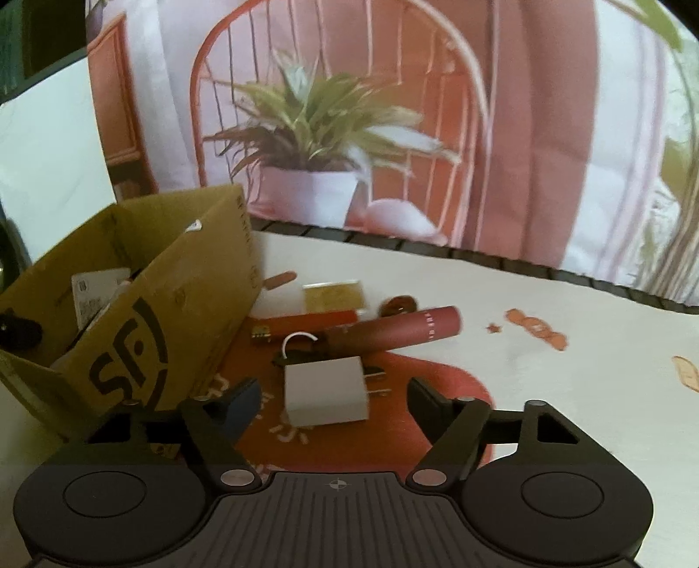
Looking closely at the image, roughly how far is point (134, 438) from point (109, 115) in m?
0.689

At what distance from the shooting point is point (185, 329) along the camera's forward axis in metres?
0.178

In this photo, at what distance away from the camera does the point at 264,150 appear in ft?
1.295

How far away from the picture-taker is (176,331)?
16.9 centimetres

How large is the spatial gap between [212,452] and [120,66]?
2.159ft

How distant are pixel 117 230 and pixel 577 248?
49.3cm

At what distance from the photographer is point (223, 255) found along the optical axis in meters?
0.216

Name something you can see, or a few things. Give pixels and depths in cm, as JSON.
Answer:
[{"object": "dark red tube", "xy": [395, 333], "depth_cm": 22.0}, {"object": "gold packet", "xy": [334, 296], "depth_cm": 28.6}, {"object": "white charger", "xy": [325, 391], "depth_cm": 18.1}]

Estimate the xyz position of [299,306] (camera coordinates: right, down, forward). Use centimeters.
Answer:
(-2.9, 0.2, 28.1)

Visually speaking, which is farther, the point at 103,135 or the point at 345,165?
the point at 103,135

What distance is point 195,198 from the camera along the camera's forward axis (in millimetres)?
252

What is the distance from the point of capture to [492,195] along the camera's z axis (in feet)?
1.019

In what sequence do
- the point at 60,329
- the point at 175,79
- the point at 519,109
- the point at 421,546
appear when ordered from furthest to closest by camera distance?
the point at 175,79 → the point at 519,109 → the point at 60,329 → the point at 421,546

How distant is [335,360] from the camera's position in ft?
0.644

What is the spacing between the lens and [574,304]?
0.838 ft

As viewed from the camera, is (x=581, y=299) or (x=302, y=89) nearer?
(x=581, y=299)

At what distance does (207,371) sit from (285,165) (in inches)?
11.60

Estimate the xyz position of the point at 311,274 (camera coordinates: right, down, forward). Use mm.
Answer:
(-22, -29, 321)
